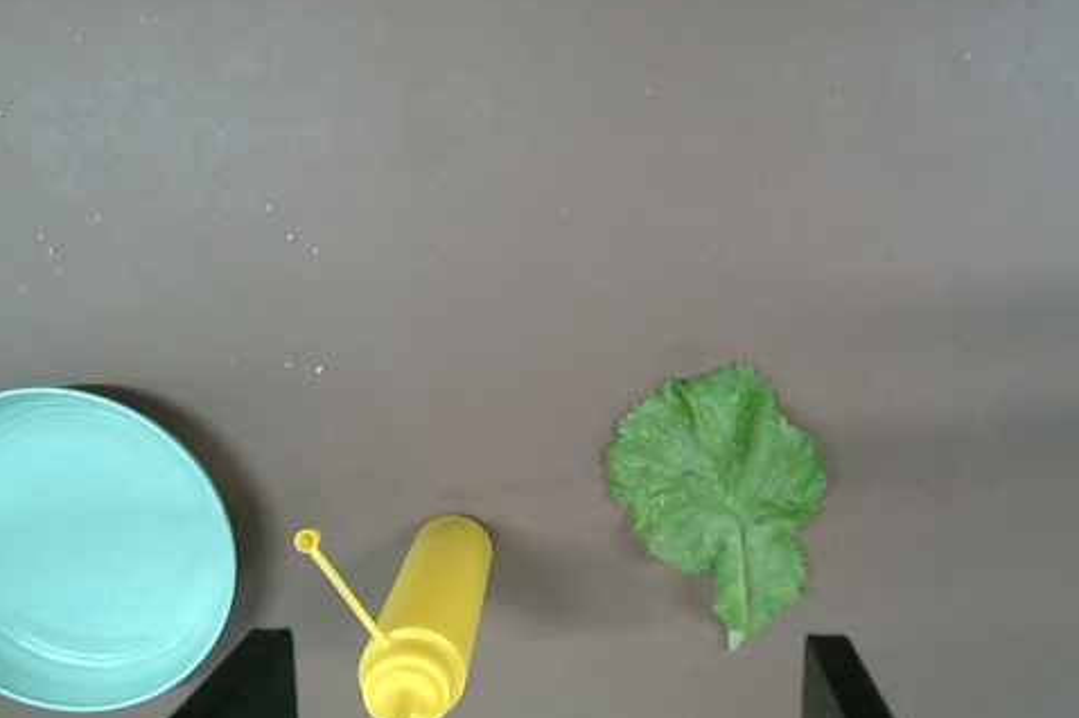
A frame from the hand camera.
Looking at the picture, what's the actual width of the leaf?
11.1 centimetres.
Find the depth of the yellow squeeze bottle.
38.4 centimetres.
